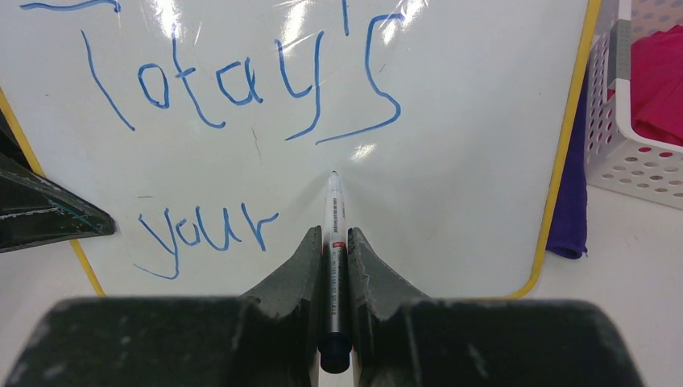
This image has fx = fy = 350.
Taken left-right from the claw, the purple cloth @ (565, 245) is located 7.7 inches right.
In the pointing direction, the distance still to close between the jaws and the purple cloth is 2.8 inches.
To line the gripper up with the whiteboard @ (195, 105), it needs to move 3.5 inches left.
The gap from the gripper tips to the marker is around 2.4 inches.
